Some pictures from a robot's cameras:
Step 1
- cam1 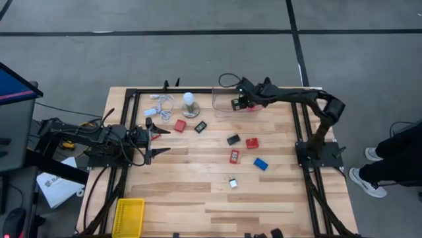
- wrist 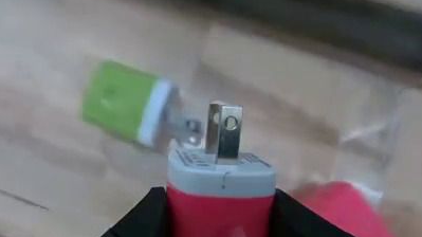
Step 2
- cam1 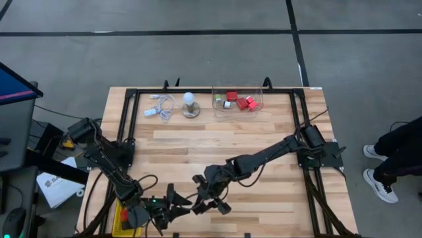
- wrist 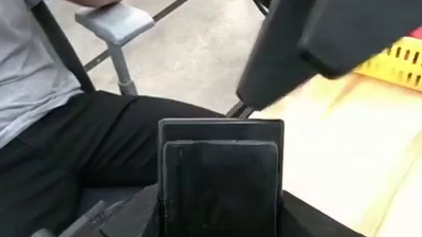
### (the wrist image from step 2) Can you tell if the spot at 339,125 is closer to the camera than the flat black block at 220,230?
No.

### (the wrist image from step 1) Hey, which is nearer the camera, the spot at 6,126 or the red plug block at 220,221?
That's the red plug block at 220,221.

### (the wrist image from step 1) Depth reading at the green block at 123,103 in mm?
Maybe 162mm.

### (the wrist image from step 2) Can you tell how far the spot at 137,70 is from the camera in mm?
About 1765mm.

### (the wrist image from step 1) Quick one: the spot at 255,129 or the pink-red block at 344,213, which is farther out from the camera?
The spot at 255,129, I'd say.

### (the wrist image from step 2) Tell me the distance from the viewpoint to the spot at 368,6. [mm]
73mm or so.

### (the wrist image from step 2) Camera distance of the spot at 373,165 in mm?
278mm from the camera.

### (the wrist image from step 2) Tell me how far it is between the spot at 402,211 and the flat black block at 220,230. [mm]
Roughly 211mm in a straight line.

